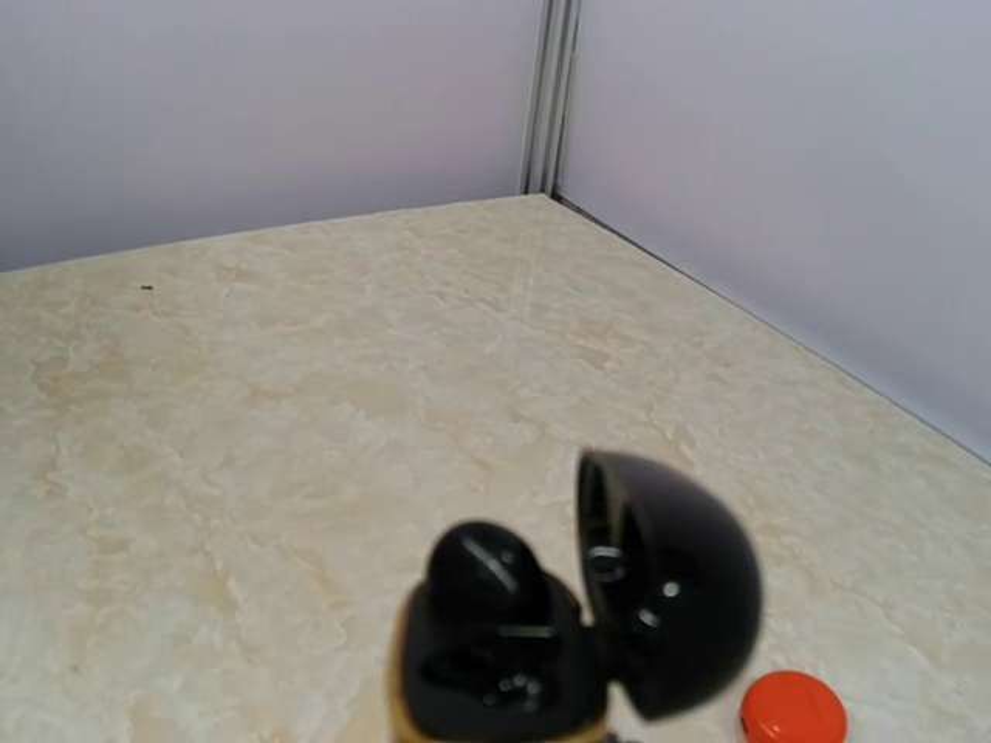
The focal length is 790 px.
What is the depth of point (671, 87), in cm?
77.9
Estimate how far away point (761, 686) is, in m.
0.335
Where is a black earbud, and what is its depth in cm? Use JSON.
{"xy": [486, 576], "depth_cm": 8.8}
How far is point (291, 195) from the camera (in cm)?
81.8
